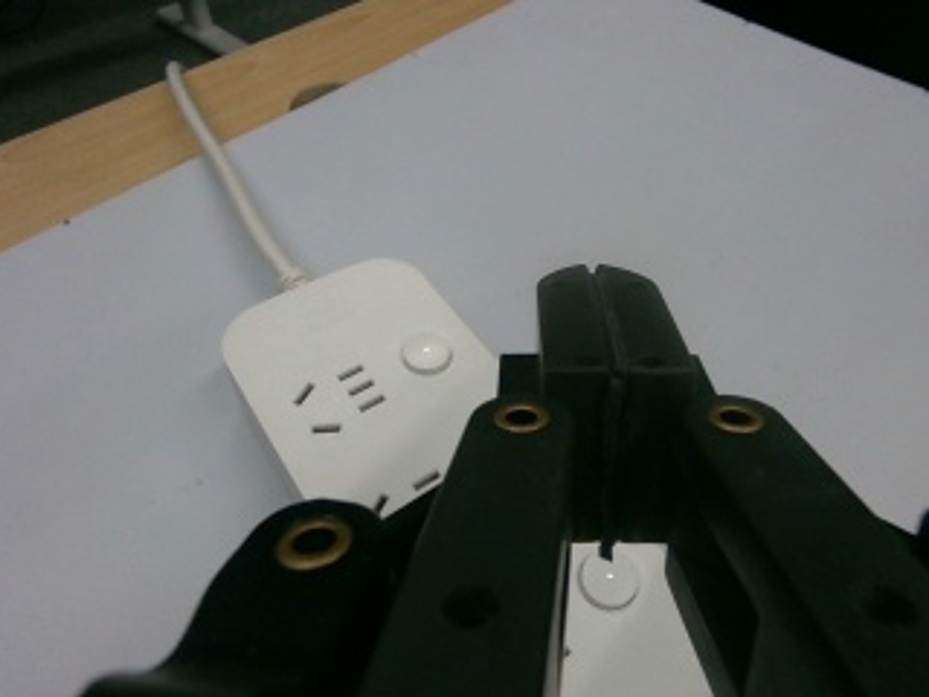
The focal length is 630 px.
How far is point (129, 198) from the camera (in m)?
0.263
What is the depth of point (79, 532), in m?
0.180
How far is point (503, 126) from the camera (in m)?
0.326
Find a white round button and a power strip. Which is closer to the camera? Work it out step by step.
White round button: at (605, 576), depth: about 15.6 cm
Power strip: at (361, 370), depth: about 18.7 cm
Compare the depths: 15.6 < 18.7
Closer to the camera: white round button
